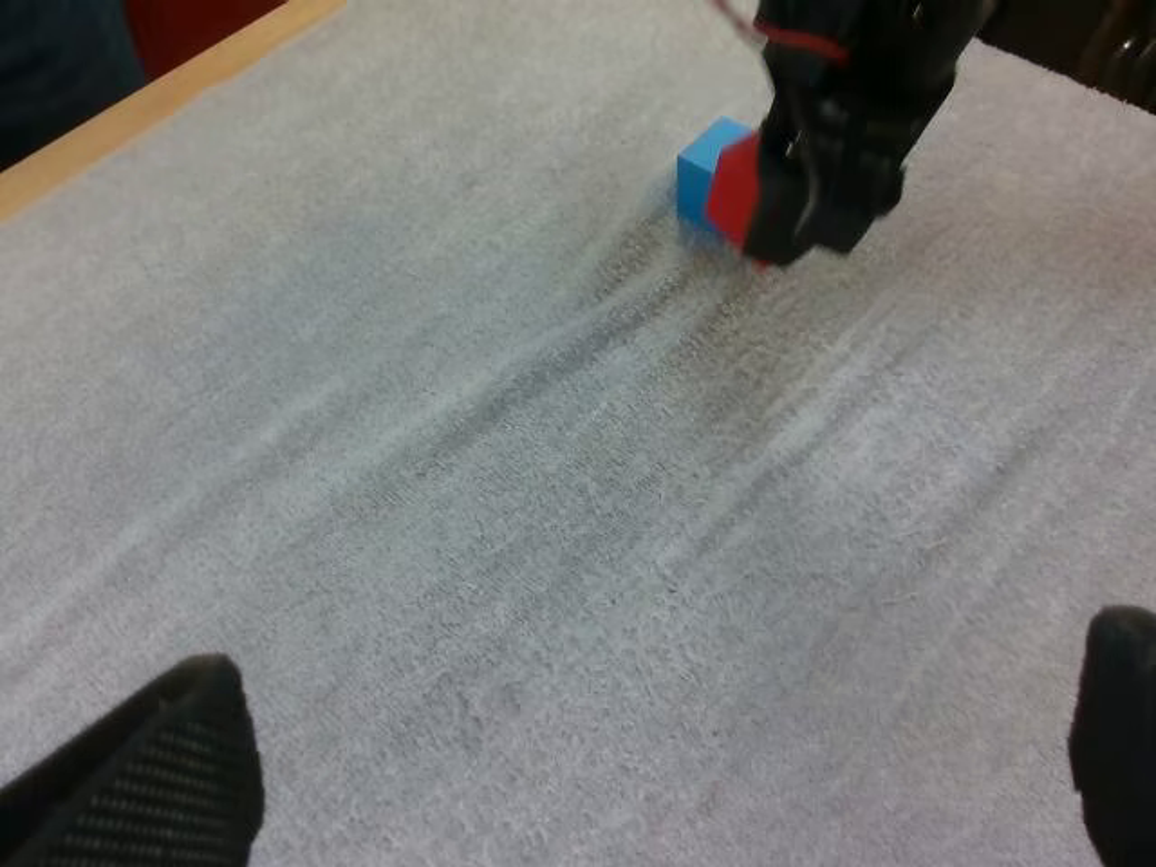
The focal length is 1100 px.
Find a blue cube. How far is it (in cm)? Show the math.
Pixel: (696, 161)
Edge pixels: (687, 219), (724, 119)
Size in the image = sqrt((724 - 687)**2 + (219 - 119)**2) = 107 px
Real size ~ 5.5 cm
Depth = focal length * real size / size in the image = 1100 * 5.5 / 107 = 56.5 cm
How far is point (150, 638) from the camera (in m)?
0.471
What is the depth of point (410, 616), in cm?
47.0
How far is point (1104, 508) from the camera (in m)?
0.484
